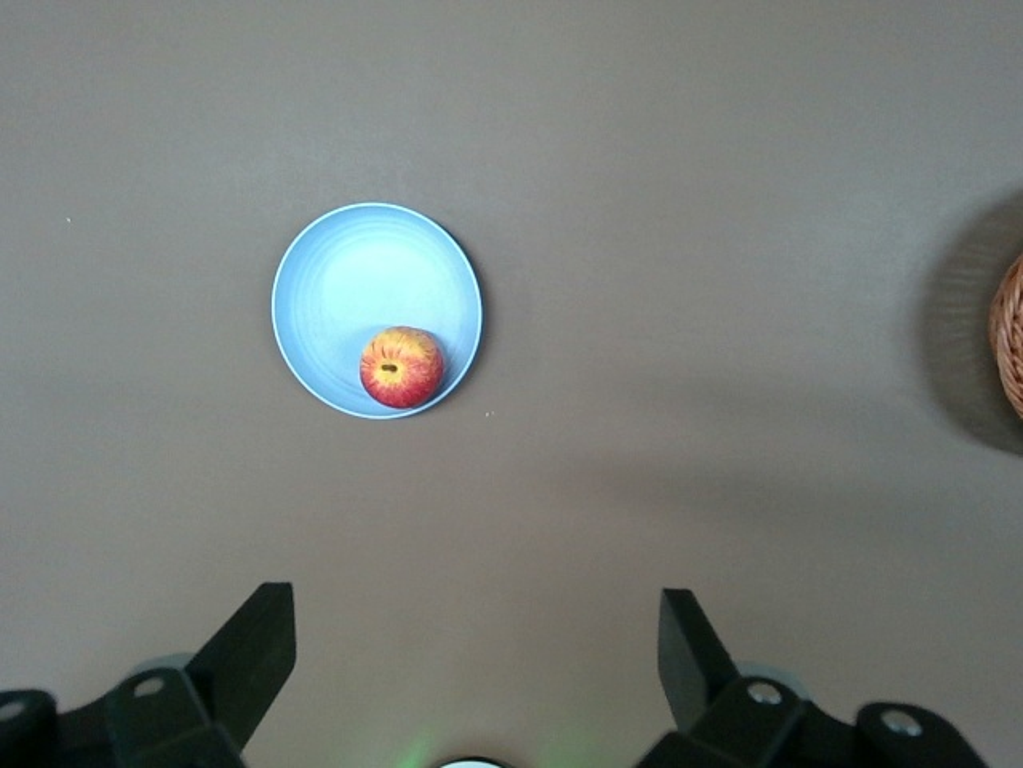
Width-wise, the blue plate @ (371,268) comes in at 20 cm.
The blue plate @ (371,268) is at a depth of 59 cm.
